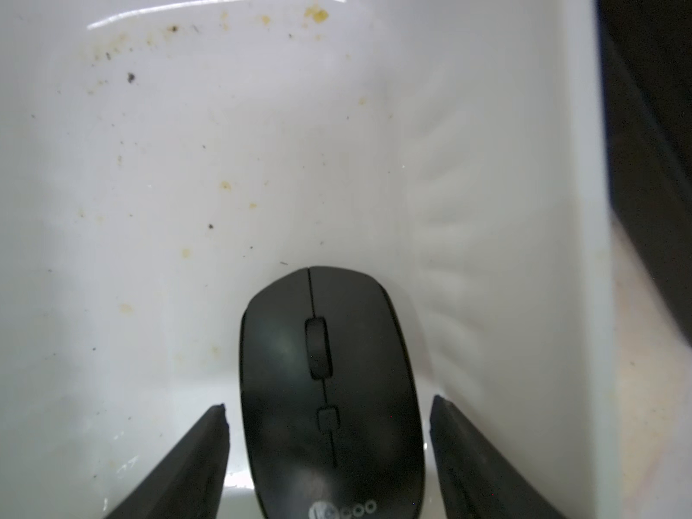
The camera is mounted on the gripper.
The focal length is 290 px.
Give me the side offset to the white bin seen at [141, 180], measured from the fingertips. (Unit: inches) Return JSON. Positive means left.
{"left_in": 2.9}
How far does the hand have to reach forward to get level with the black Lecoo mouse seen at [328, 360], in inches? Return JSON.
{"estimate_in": 0.3}
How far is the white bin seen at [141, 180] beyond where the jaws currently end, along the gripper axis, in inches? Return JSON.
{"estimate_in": 1.9}
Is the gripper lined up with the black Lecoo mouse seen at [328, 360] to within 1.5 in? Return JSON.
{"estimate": true}
